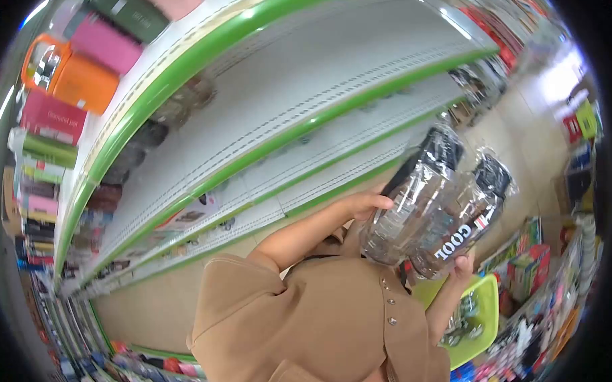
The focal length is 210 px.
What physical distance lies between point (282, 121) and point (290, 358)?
47.0 centimetres

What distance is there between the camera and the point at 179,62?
0.17m

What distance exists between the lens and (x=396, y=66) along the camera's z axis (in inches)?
16.82

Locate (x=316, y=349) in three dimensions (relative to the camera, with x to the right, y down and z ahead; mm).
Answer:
(12, 145, 147)

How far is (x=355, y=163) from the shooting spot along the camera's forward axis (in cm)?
118.6

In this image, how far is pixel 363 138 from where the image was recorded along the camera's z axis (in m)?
0.84

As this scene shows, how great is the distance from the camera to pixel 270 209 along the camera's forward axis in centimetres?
126.1

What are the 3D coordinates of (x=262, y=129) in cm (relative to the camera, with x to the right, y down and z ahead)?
(-10.8, -15.2, 48.9)

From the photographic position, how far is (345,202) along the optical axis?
0.35m

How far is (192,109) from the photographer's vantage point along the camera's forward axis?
539mm

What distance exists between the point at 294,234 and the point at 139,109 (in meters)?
0.33

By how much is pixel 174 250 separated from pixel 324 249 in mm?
1351

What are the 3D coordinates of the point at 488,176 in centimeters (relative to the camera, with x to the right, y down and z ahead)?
(26.6, -2.0, 20.9)

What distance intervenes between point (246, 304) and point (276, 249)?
0.21 meters

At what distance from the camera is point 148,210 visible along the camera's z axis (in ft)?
1.84

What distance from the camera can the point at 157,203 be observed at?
0.55m
